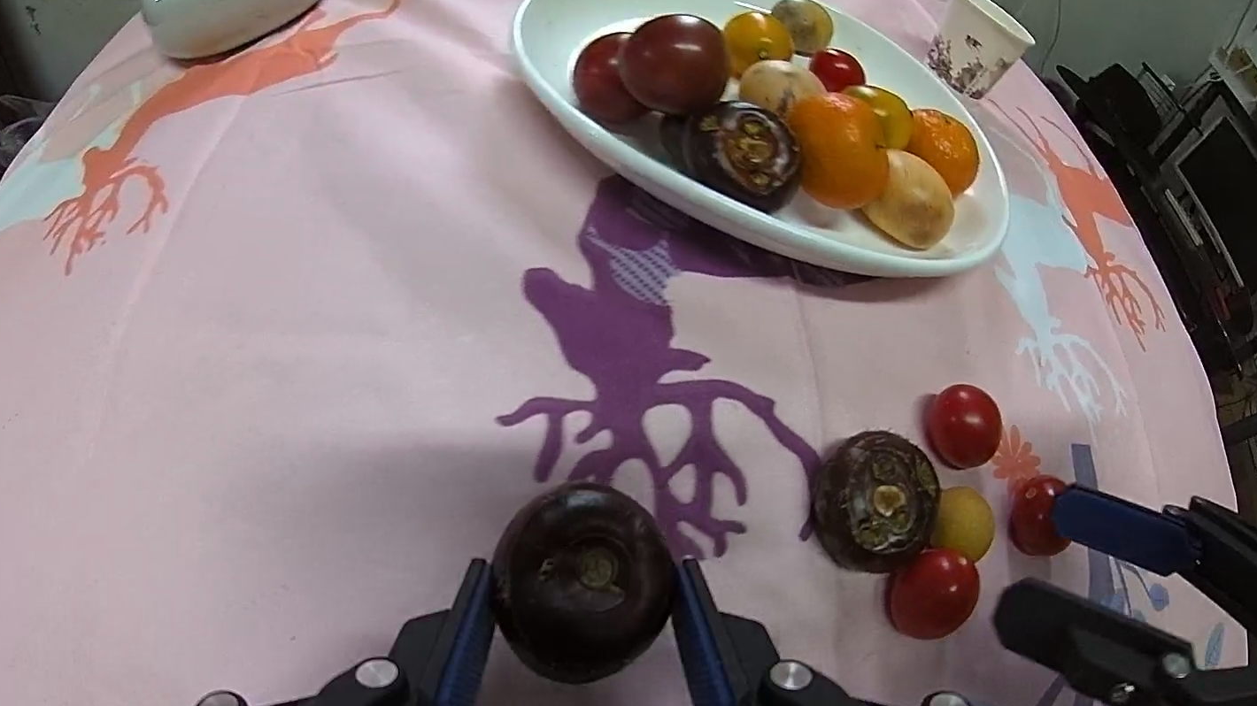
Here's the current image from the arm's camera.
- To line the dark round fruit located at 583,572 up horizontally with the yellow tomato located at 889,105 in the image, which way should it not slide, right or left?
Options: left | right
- left
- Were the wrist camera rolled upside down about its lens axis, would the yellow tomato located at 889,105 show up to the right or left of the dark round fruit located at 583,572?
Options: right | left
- left
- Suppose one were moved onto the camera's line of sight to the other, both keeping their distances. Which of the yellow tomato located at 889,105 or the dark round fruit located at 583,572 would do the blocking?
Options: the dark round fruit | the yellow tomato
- the dark round fruit
